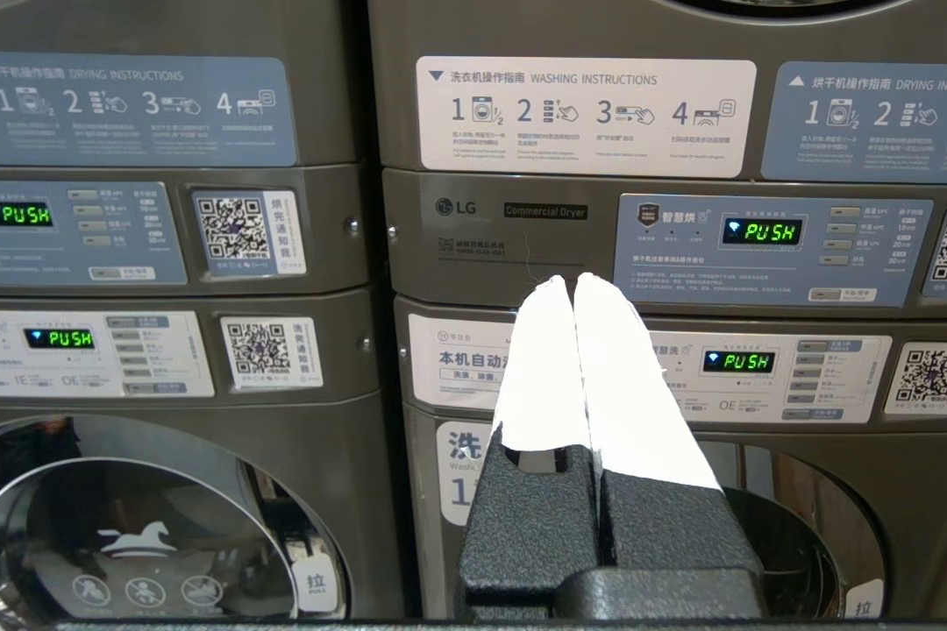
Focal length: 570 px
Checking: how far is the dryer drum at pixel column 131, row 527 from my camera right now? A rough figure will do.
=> 73 cm.
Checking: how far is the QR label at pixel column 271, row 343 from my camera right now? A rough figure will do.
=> 62 cm.
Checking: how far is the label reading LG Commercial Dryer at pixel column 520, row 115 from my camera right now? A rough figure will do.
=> 49 cm.
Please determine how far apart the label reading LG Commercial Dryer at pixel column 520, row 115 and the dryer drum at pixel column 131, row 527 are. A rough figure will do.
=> 71 cm.
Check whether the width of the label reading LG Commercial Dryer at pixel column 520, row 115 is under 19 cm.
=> Yes.
